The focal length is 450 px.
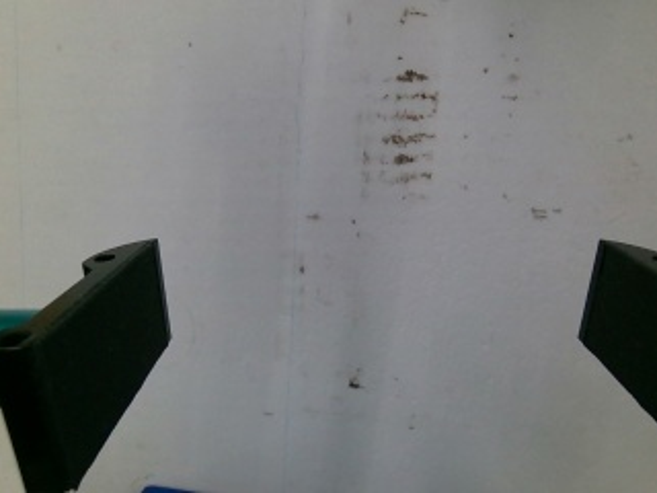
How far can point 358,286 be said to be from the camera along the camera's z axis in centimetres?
26.1

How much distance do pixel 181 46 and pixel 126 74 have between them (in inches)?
1.52

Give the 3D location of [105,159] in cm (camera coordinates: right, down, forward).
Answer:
(-13.7, -5.4, 27.5)

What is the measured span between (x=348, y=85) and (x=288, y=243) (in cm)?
9.6

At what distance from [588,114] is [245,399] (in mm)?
256

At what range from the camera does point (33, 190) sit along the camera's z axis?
0.284 meters

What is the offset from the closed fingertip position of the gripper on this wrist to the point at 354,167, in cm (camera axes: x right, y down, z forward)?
(0.3, -5.3, 14.1)

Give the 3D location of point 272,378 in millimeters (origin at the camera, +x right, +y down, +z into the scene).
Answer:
(-35, 81, 274)

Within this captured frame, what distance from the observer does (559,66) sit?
23.5cm

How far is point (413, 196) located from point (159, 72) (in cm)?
16.7

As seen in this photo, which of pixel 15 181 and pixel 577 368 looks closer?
pixel 577 368

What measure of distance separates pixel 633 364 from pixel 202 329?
237mm

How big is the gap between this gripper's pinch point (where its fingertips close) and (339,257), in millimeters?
147

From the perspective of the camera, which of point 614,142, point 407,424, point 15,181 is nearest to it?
point 614,142

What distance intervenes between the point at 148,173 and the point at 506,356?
0.237m

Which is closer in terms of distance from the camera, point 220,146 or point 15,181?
point 220,146

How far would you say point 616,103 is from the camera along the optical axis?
0.232 meters

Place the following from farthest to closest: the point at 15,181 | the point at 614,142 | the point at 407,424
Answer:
the point at 15,181, the point at 407,424, the point at 614,142

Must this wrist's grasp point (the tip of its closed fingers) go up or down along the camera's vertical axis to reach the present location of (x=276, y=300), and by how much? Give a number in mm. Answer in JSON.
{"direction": "down", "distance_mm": 25}

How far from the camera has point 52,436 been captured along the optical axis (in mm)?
63

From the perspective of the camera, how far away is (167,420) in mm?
286

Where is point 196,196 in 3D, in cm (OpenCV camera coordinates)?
(-8.0, -3.0, 26.9)

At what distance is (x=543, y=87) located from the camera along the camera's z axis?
0.237 metres

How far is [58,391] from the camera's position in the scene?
0.064 meters

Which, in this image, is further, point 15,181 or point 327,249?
point 15,181

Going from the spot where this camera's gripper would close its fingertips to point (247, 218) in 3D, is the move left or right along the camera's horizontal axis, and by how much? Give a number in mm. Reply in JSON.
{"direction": "left", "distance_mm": 59}

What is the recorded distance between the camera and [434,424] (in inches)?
10.33
